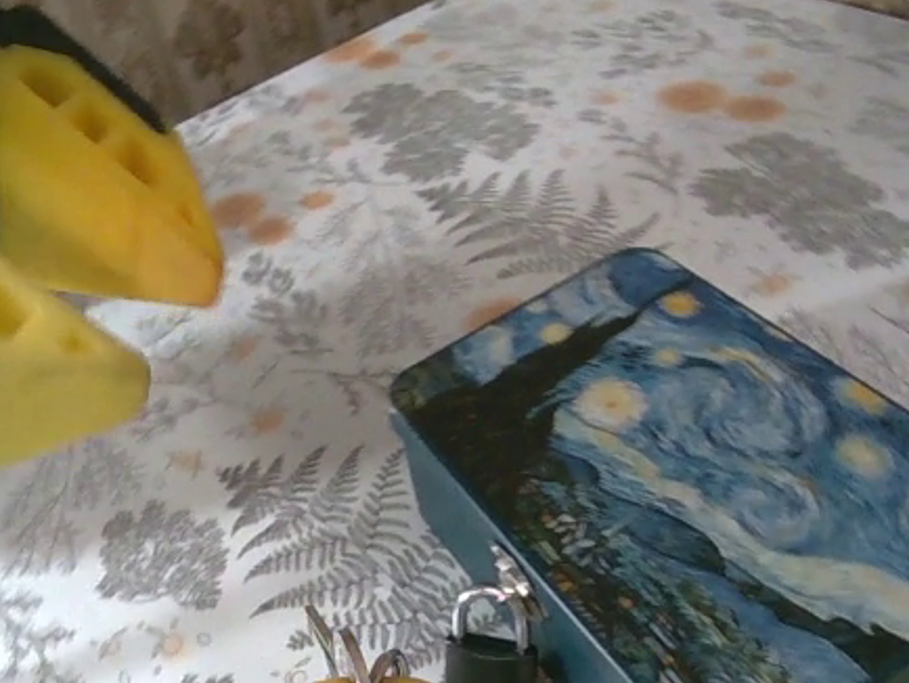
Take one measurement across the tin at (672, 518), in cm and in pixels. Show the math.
Real size: about 13.5 cm
Opposite edges: (530, 632), (851, 376)
Size in pixels = sqrt((851 - 530)^2 + (632 - 376)^2) = 411 px
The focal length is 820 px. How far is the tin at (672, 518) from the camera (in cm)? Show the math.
Depth = focal length * real size / size in pixels = 820 * 13.5 / 411 = 26.9 cm
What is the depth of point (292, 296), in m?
0.472
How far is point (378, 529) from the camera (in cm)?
35.4
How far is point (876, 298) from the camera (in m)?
0.386
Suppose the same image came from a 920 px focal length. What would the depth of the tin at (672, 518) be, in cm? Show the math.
Depth = focal length * real size / size in pixels = 920 * 13.5 / 411 = 30.2 cm
